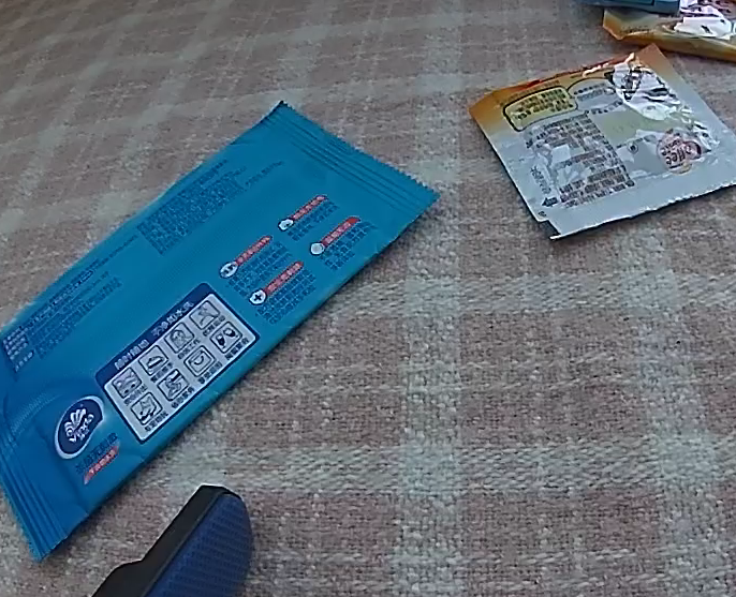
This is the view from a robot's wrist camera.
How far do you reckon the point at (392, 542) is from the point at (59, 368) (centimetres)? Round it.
Best guess: 9 centimetres.

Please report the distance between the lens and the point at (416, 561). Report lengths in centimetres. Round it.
Looks like 11 centimetres.

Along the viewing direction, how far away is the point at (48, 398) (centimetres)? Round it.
It's 14 centimetres away.

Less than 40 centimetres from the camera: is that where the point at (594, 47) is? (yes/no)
Yes.

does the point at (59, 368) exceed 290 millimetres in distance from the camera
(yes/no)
No.

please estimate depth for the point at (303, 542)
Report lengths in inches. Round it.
Looks like 5 inches.

